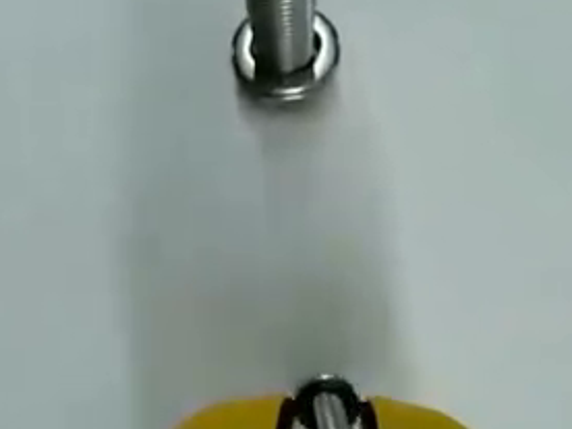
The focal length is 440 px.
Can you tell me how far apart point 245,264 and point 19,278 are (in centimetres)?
8.8

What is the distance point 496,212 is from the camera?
0.467ft

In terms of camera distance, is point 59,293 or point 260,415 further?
point 59,293

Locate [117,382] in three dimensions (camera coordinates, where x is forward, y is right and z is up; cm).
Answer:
(13.6, -5.8, -5.7)

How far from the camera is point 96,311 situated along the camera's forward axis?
0.460ft

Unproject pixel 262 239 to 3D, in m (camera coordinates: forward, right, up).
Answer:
(0.143, -0.008, -0.008)

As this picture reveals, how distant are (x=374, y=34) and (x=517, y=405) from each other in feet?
0.482

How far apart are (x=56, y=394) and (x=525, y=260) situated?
175 millimetres

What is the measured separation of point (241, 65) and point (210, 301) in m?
0.078

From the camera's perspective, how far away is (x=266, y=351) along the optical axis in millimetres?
136

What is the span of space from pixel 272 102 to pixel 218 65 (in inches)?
1.02

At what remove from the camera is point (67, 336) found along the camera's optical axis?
0.139m

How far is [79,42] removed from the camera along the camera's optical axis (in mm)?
161

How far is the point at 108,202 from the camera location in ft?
0.483

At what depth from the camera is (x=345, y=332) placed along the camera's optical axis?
0.448 ft

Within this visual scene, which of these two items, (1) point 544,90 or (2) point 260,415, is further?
(1) point 544,90

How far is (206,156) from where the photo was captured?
14.9 cm

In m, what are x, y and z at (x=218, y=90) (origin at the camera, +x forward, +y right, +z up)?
(0.153, -0.025, 0.045)

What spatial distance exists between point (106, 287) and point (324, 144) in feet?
0.294

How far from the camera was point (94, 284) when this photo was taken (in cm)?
14.2
